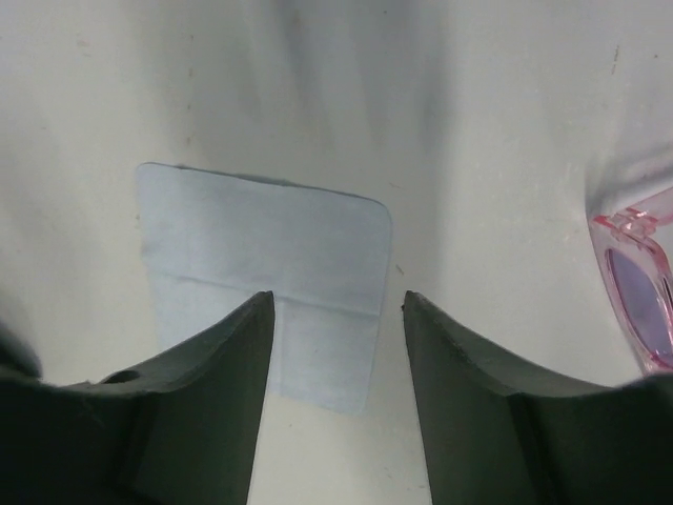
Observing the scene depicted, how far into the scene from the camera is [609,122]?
0.15m

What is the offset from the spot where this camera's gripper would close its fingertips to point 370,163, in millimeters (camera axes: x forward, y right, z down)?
(31, 14, -57)

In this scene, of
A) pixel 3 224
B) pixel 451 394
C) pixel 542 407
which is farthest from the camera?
pixel 3 224

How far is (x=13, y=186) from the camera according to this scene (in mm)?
239

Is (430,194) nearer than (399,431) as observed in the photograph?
Yes

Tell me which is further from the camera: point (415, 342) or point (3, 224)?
point (3, 224)

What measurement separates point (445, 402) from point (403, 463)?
7.27 inches

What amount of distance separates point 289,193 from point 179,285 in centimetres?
9.4

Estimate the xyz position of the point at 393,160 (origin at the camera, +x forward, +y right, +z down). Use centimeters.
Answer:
(17.8, 2.3, -4.1)

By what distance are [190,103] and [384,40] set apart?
0.09m

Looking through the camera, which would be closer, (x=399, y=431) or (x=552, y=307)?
(x=552, y=307)

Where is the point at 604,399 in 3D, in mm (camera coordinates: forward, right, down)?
(41, 27, 15)

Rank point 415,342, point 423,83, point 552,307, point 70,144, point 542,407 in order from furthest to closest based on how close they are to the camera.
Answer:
point 70,144
point 552,307
point 423,83
point 415,342
point 542,407

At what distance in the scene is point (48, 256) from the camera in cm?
25.6

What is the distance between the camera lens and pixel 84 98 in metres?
0.20

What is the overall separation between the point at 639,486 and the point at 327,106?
165 millimetres

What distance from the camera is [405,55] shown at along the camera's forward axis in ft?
0.52

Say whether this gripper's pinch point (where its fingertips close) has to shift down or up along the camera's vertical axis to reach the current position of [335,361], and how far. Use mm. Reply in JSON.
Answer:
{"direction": "down", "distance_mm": 43}

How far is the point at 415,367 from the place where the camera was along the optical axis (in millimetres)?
131

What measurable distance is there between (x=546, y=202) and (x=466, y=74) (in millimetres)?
61

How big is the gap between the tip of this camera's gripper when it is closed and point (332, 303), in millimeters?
67

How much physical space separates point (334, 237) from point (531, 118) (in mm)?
98

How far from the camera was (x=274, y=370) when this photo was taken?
24.7cm

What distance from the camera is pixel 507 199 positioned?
17.2 cm

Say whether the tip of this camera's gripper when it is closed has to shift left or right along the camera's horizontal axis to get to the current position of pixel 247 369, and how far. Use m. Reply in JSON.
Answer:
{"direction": "left", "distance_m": 0.024}

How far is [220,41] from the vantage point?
17.5 centimetres

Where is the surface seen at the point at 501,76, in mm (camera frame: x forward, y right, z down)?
(154, 60, -68)
